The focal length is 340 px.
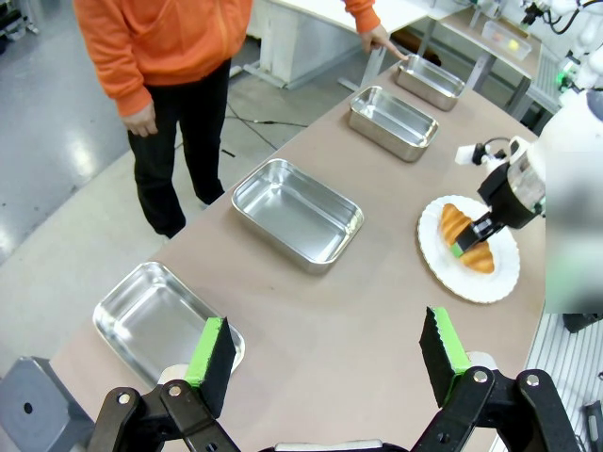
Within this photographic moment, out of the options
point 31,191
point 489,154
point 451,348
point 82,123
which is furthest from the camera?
point 82,123

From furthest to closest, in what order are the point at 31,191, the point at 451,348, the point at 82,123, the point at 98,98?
the point at 98,98 > the point at 82,123 > the point at 31,191 > the point at 451,348

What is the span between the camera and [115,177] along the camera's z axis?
5.382 feet

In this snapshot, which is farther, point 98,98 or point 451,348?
point 98,98

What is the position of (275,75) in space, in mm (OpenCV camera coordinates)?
(-178, -1070, 2190)

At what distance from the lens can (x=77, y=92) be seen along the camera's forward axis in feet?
6.447

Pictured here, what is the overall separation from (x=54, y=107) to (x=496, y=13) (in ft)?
9.709

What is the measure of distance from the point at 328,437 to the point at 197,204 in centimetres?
140.0

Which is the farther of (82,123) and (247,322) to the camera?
(82,123)

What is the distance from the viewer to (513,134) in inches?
32.43

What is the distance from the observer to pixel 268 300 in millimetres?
481

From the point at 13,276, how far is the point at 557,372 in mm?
2124

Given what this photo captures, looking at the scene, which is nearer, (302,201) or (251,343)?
(251,343)

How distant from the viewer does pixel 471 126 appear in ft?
2.614

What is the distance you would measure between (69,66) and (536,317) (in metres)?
3.238

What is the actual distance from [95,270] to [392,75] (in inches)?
56.53

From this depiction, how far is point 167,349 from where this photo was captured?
0.419m

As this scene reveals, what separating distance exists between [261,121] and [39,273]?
150.3 centimetres

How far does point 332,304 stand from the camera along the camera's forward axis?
1.615 ft

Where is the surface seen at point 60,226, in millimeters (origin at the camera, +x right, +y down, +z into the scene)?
(-1227, -23, 1443)

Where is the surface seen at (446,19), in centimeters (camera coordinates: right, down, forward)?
(67.6, -99.0, 128.1)

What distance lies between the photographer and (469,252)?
1.738 ft

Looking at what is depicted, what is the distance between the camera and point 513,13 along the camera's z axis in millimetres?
1531
